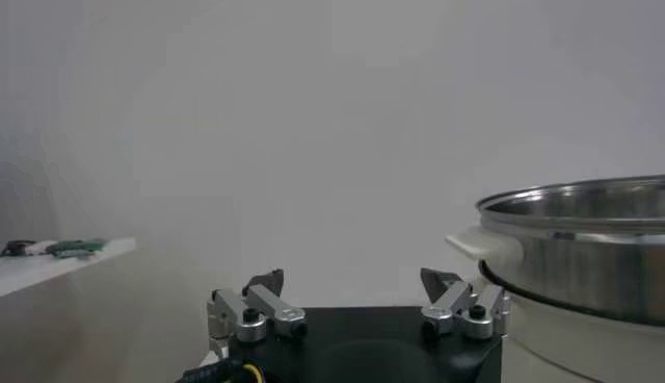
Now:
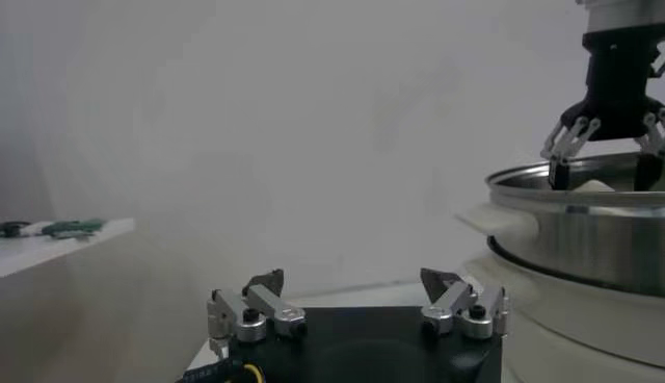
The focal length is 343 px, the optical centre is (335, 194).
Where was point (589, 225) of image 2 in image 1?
[576, 251]
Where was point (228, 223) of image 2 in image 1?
[227, 243]
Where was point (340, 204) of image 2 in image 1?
[338, 225]
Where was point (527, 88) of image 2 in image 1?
[522, 113]
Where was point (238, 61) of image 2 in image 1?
[241, 87]
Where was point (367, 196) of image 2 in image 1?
[365, 217]
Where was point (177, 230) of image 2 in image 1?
[177, 250]
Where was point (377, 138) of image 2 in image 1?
[375, 161]
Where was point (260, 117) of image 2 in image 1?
[261, 139]
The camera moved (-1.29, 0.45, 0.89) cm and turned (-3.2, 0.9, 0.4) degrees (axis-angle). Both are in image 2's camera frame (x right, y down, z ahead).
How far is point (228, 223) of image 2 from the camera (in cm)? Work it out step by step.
Match in image 1: (227, 243)
Lens distortion: small
Without the rotation = (227, 243) rotated by (3.2, -0.9, -0.4) degrees = (222, 225)
Shift in x = 222 − 228 = -6 px, too small to triangulate
Estimated depth ≈ 66.4 cm
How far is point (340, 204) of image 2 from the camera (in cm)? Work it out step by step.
Match in image 1: (338, 225)
Lens distortion: small
Without the rotation = (338, 225) rotated by (3.2, -0.9, -0.4) degrees = (333, 206)
Shift in x = 333 − 340 = -7 px, too small to triangulate
Estimated depth ≈ 65.8 cm
